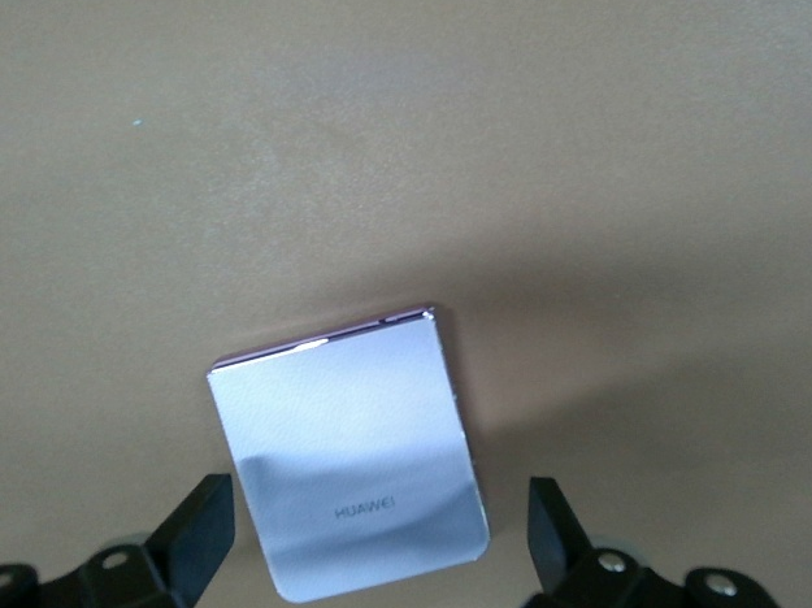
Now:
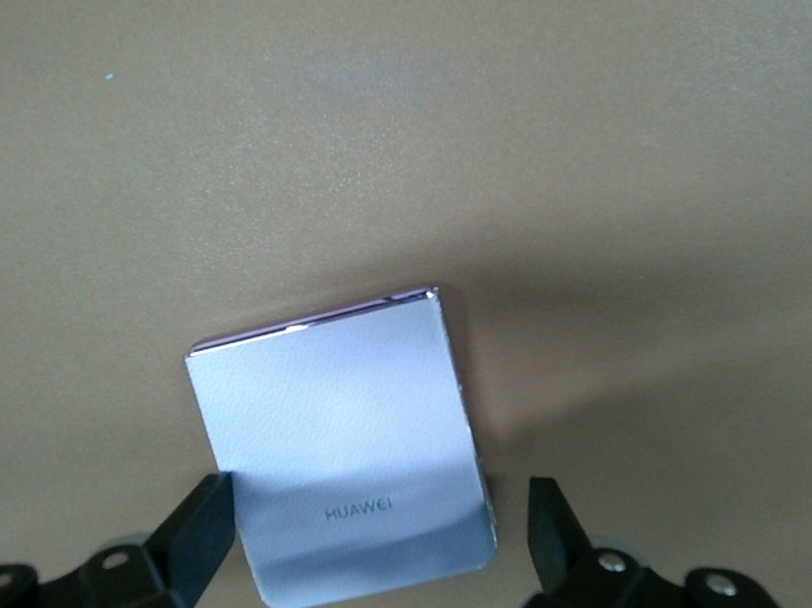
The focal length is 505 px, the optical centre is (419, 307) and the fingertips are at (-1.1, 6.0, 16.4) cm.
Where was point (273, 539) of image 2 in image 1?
[287, 537]
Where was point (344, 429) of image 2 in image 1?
[351, 437]
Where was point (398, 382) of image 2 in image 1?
[399, 393]
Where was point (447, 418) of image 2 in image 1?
[443, 425]
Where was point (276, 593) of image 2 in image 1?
[290, 585]
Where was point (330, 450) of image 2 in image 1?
[339, 455]
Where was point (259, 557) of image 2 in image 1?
[274, 554]
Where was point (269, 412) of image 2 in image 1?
[283, 422]
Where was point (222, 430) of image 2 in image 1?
[241, 439]
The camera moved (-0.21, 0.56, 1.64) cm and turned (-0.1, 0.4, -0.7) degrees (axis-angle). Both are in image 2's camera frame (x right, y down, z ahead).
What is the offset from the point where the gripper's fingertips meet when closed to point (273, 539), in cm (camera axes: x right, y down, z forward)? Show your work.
In image 1: (287, 537)
Lens distortion: small
With the camera's turn undone = (287, 537) rotated by (0.1, -0.4, 0.7) degrees = (281, 535)
Shift in x = 281 - 273 = 8 px, too small to triangulate
Estimated depth ≈ 15.2 cm
Right of the camera = (x - centre x) * depth / focal length = (273 - 419) * 15.2 / 505 = -4.4 cm
Down from the camera = (y - centre y) * depth / focal length = (539 - 307) * 15.2 / 505 = 7.0 cm
Offset = (right, down, depth) - fingertips = (-4.4, 7.0, 15.2) - (-1.1, 6.0, 16.4) = (-3.3, 1.0, -1.2) cm
Between the fingers? maybe
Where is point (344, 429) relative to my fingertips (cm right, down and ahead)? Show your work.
In image 1: (351, 437)
Lens distortion: small
With the camera's turn undone = (351, 437) rotated by (0.1, -0.4, 0.7) degrees = (346, 435)
Shift in y = 435 - 429 = 6 px, too small to triangulate
Estimated depth ≈ 14.6 cm
Right of the camera = (x - centre x) * depth / focal length = (344 - 419) * 14.6 / 505 = -2.2 cm
Down from the camera = (y - centre y) * depth / focal length = (429 - 307) * 14.6 / 505 = 3.5 cm
Offset = (right, down, depth) - fingertips = (-2.2, 3.5, 14.6) - (-1.1, 6.0, 16.4) = (-1.1, -2.5, -1.8) cm
Between the fingers? no
